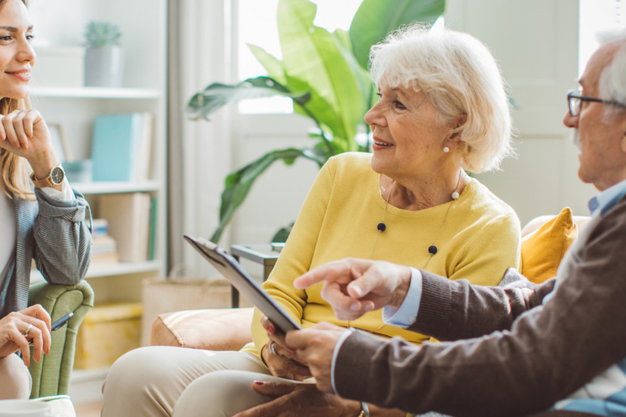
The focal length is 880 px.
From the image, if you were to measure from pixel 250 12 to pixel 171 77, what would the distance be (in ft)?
1.46

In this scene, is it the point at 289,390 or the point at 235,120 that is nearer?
the point at 289,390

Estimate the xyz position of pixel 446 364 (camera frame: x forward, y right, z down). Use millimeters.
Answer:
(1179, 178, 209)

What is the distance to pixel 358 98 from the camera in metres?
2.95

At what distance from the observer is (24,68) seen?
1.95m

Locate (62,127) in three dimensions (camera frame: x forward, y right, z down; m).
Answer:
(3.64, -1.04, -0.34)

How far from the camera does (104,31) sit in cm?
361

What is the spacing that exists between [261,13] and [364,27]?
3.76 feet

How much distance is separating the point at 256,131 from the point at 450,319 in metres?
2.40

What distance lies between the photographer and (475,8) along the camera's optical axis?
2.99 metres

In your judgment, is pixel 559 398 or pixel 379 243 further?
pixel 379 243

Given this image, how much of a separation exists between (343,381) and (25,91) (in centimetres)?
114

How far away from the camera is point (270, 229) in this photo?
12.4 ft

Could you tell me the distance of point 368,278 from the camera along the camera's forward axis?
4.63ft

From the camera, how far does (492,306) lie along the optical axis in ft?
4.95

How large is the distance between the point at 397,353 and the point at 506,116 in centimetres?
76

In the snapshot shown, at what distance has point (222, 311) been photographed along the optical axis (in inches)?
85.7

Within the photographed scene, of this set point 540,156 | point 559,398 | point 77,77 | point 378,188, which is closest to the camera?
point 559,398

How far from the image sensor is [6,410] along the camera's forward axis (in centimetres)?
113

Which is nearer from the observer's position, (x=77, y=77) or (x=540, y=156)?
(x=540, y=156)

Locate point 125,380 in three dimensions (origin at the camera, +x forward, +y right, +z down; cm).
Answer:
(162, -35, 32)

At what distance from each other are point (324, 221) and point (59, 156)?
1.98 m

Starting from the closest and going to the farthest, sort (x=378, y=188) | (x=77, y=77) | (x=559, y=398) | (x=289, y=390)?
(x=559, y=398)
(x=289, y=390)
(x=378, y=188)
(x=77, y=77)
